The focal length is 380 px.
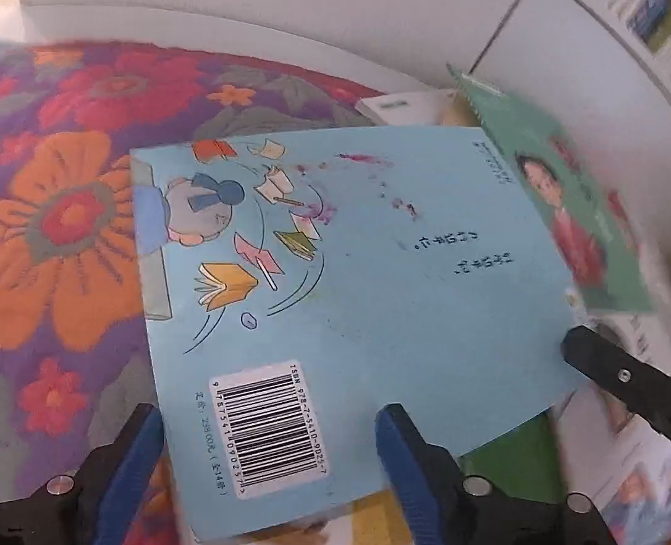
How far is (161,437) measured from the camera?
9.8cm

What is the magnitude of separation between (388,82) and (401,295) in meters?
0.261

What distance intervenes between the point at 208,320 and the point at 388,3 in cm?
31.9

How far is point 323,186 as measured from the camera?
0.571 feet

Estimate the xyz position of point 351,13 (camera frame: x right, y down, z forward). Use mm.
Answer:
(26, -239, 292)

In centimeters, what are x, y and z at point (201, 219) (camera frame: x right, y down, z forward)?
(-5.5, -2.3, 15.0)

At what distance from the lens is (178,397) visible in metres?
0.114

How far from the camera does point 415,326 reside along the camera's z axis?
0.148 metres

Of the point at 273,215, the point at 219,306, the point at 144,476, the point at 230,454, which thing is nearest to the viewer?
the point at 144,476

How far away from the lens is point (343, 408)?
126 millimetres

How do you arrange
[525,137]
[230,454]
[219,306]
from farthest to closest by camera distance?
[525,137]
[219,306]
[230,454]

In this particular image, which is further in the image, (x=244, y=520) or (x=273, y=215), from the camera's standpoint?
(x=273, y=215)

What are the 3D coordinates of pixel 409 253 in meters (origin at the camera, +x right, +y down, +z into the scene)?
(0.033, -0.009, 0.166)

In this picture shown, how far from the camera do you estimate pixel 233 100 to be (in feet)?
0.753

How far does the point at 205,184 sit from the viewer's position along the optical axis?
6.29 inches

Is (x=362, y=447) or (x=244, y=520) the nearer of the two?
(x=244, y=520)

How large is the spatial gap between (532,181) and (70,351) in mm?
288

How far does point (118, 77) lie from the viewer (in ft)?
0.703

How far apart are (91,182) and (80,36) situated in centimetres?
22.2

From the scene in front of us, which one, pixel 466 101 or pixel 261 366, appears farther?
pixel 466 101

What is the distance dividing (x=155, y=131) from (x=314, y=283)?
0.441 feet

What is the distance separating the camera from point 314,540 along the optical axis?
0.111 metres

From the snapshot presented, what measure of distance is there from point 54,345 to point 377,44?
354 mm
